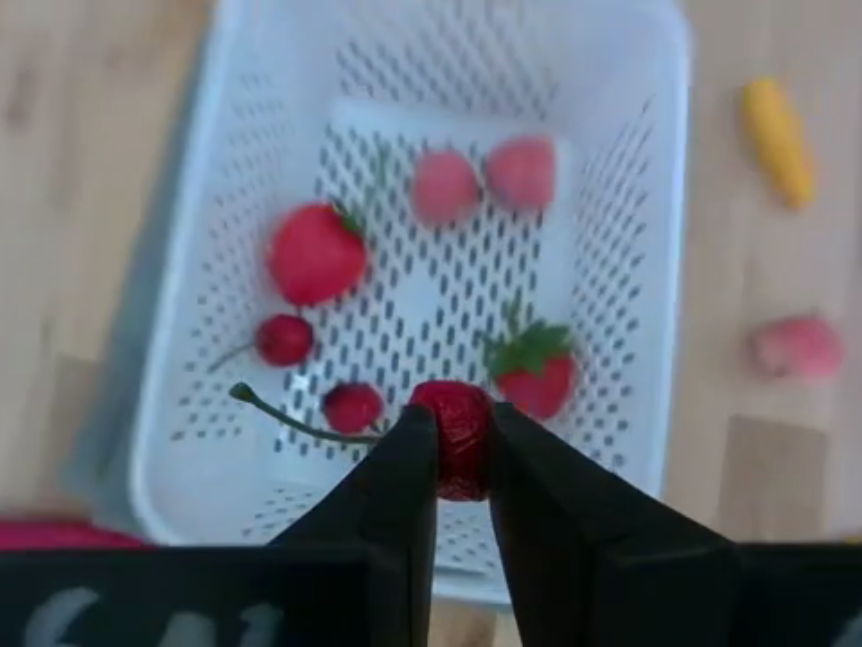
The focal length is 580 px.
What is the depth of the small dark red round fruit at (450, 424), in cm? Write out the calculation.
Real size ≈ 2.2 cm
Edges: (450, 381), (450, 500)
Size in the image = 500 - 381 = 119 px
Distance = focal length * real size / size in the image = 580 * 2.2 / 119 = 10.7 cm
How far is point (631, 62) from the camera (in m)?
0.201
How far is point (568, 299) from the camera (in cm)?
25.0
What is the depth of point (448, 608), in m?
0.243
